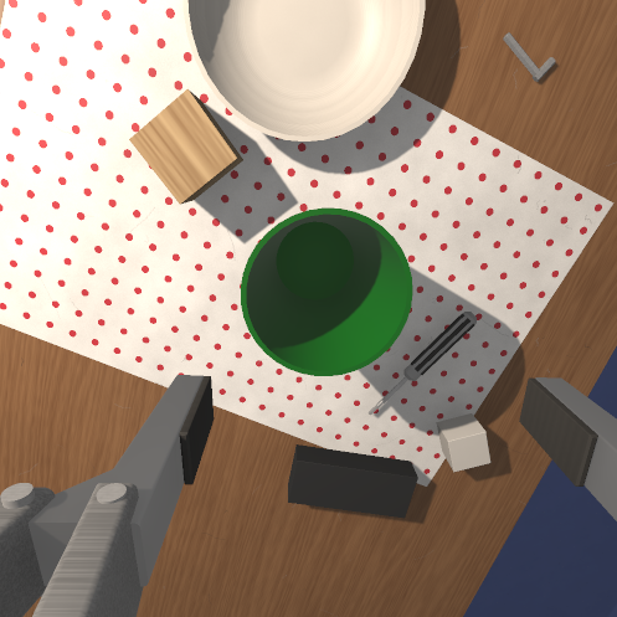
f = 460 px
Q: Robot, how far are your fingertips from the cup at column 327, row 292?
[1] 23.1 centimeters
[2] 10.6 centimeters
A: [1]
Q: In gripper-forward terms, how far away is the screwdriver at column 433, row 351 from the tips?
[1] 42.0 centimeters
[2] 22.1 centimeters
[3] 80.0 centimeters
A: [2]
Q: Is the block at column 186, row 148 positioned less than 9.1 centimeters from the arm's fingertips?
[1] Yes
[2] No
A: [2]
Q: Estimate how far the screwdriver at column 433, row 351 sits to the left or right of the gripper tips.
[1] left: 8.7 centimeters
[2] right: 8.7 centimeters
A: [2]
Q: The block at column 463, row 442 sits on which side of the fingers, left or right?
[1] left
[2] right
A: [2]
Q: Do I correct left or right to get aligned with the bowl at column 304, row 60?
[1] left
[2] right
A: [1]
